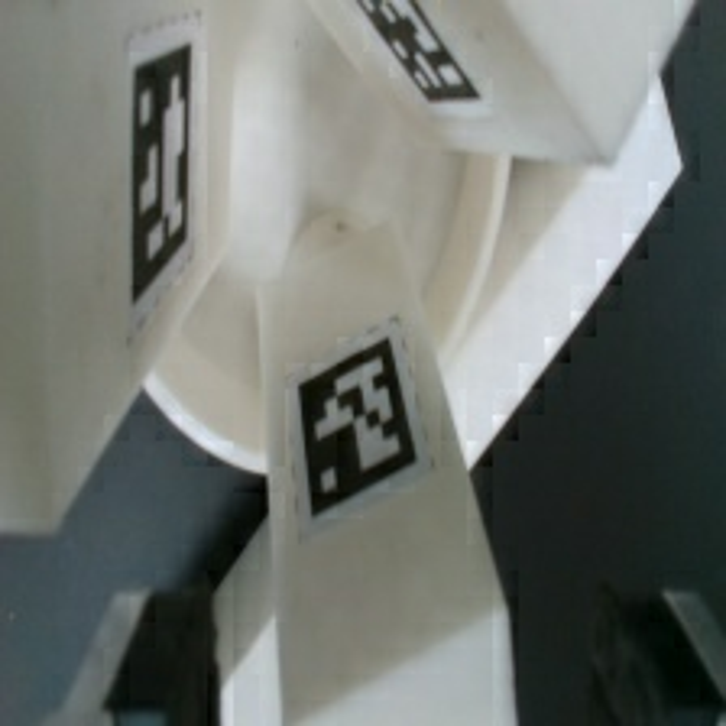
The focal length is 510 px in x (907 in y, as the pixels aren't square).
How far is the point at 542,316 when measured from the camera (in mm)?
138

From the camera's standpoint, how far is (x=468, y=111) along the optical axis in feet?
0.27

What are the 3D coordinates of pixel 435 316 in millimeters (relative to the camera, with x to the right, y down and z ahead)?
(18, -6, 135)

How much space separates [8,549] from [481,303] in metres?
0.15

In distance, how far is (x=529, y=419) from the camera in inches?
7.28

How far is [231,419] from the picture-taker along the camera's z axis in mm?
130

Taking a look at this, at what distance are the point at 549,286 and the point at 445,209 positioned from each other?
3.0 centimetres

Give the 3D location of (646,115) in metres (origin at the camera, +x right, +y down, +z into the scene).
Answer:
(0.069, -0.034, 0.128)

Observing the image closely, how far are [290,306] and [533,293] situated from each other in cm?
6.7

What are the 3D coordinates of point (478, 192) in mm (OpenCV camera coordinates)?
(27, -23, 128)

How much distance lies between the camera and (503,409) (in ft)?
0.47

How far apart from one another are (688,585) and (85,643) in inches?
9.51

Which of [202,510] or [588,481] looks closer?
[202,510]

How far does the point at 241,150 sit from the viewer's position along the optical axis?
13.6 centimetres

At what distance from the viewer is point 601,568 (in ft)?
0.69

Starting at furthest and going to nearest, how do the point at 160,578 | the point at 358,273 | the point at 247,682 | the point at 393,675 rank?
the point at 160,578 → the point at 247,682 → the point at 358,273 → the point at 393,675

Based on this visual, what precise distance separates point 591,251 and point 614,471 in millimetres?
83

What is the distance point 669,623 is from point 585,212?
0.07 metres

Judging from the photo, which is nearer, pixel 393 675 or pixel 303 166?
pixel 393 675

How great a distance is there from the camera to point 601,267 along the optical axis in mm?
137

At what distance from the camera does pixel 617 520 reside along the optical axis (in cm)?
20.5

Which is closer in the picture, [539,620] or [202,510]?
[202,510]

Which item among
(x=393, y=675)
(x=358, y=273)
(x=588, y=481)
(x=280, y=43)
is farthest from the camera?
(x=588, y=481)
